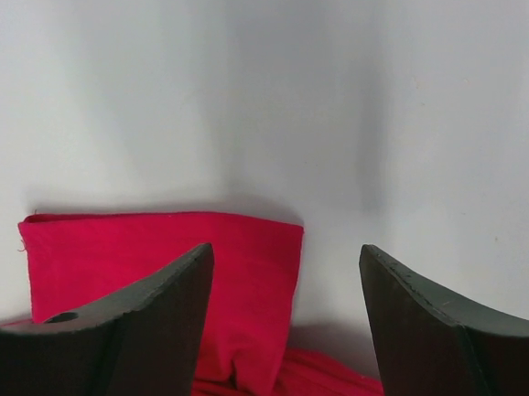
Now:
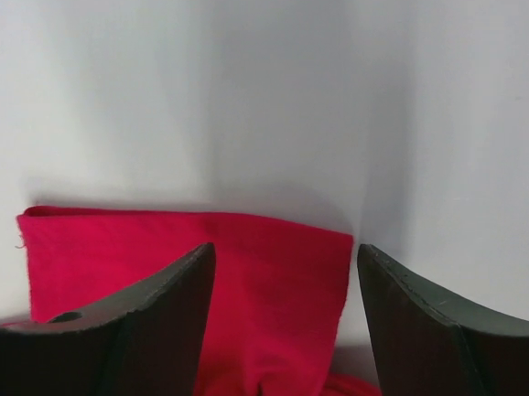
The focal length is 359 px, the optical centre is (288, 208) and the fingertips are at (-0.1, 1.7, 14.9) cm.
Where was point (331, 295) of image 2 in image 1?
[286, 279]
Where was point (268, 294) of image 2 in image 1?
[232, 278]
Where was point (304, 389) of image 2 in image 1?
[267, 362]
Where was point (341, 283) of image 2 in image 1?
[294, 268]
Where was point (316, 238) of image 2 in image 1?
[270, 229]
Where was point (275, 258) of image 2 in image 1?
[238, 247]
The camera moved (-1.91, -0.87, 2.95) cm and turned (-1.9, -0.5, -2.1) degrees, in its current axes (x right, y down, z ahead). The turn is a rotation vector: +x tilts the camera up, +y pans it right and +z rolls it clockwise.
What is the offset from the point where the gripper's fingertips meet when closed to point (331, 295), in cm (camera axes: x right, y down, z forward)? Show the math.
In image 1: (286, 279)
Lens distortion: small
With the camera's turn undone = (286, 279) rotated by (1.9, 0.5, 2.1) degrees = (287, 267)
Shift in x = 287 - 331 = -44 px
Pixels from centre = 287 - 288 = -1 px
Depth = (focal length · move right - pixels from centre · move ahead) / shift = (359 · (-1.91) - (-1) · 2.95) / (-44) = (-685.69 - (-2.95)) / (-44) = -682.74 / (-44) = 15.5 cm
Right of the camera = (x - centre x) · depth / focal length = (331 - 288) · 15.5 / 359 = 1.9 cm
Down from the camera = (y - centre y) · depth / focal length = (295 - 208) · 15.5 / 359 = 3.8 cm
Offset = (right, down, depth) - fingertips = (1.9, 3.8, 15.5) - (-0.1, 1.7, 14.9) = (2.0, 2.1, 0.6) cm
Between the fingers? maybe
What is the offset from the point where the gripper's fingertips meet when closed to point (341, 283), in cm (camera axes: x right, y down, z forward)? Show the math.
In image 1: (294, 268)
Lens distortion: small
With the camera's turn undone = (294, 268) rotated by (1.9, 0.5, 2.1) degrees = (295, 256)
Shift in x = 295 - 341 = -46 px
Pixels from centre = 295 - 288 = 7 px
Depth = (focal length · move right - pixels from centre · move ahead) / shift = (359 · (-1.91) - 7 · 2.95) / (-46) = (-685.69 - 20.65) / (-46) = -706.34 / (-46) = 15.4 cm
Right of the camera = (x - centre x) · depth / focal length = (341 - 288) · 15.4 / 359 = 2.3 cm
Down from the camera = (y - centre y) · depth / focal length = (283 - 208) · 15.4 / 359 = 3.2 cm
Offset = (right, down, depth) - fingertips = (2.3, 3.2, 15.4) - (-0.1, 1.7, 14.9) = (2.4, 1.5, 0.5) cm
Between the fingers? maybe
